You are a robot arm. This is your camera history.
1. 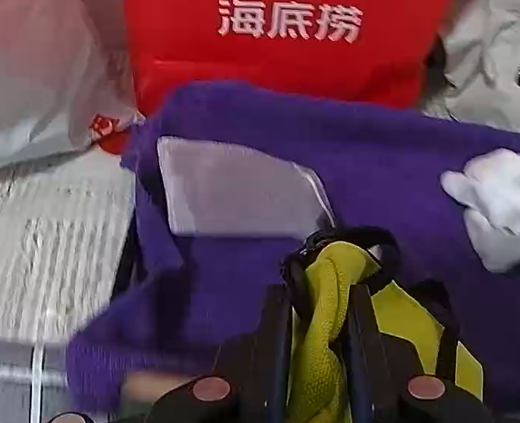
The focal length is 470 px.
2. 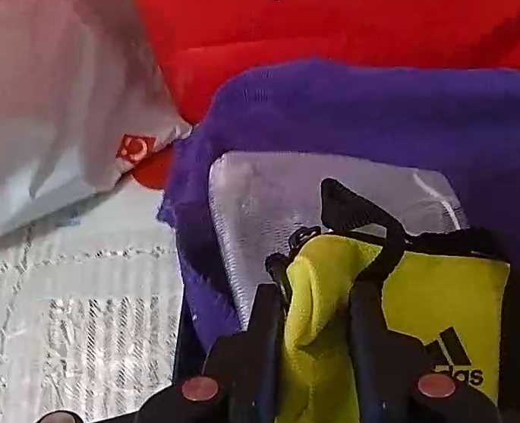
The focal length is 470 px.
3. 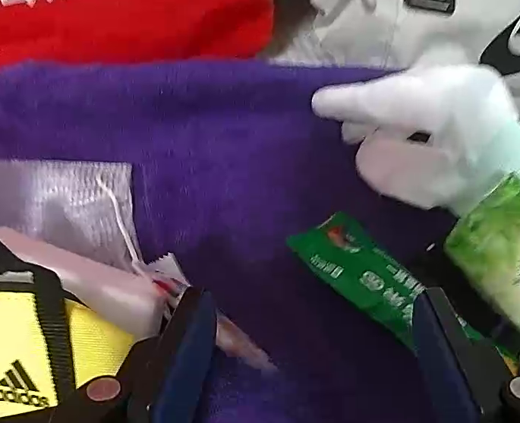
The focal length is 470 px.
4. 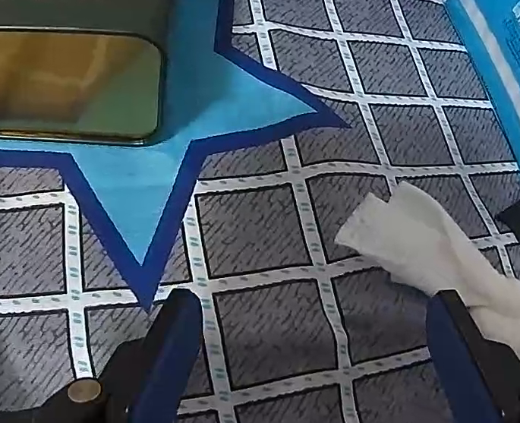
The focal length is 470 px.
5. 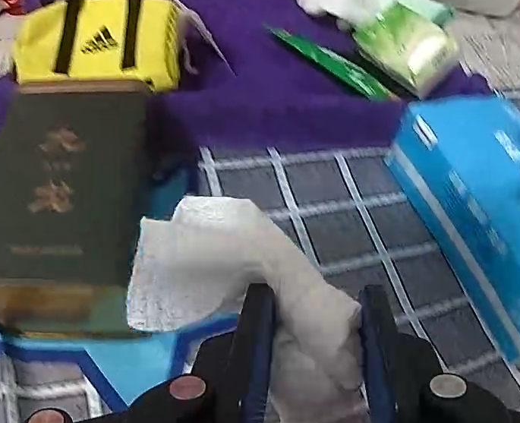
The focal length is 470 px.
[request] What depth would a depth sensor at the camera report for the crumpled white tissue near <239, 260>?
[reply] 0.129 m
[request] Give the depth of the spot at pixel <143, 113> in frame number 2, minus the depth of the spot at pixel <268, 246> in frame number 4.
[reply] 0.092 m
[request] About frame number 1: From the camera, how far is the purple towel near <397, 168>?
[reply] 0.331 m
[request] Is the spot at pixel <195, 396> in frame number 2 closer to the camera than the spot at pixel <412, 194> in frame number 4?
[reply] Yes
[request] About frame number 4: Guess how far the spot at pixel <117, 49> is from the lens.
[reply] 0.127 m
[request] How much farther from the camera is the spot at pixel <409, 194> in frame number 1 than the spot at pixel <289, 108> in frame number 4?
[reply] 0.124 m
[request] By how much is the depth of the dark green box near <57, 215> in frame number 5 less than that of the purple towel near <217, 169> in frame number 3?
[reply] 0.065 m
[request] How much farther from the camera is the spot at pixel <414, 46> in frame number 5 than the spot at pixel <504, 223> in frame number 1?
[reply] 0.065 m
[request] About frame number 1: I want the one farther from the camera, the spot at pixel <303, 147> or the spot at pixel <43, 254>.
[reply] The spot at pixel <303, 147>
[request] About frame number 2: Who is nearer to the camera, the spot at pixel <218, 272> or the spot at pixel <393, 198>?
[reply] The spot at pixel <218, 272>
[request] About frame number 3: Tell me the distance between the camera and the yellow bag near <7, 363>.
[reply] 0.142 m
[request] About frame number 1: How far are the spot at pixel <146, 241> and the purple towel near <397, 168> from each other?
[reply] 0.189 m
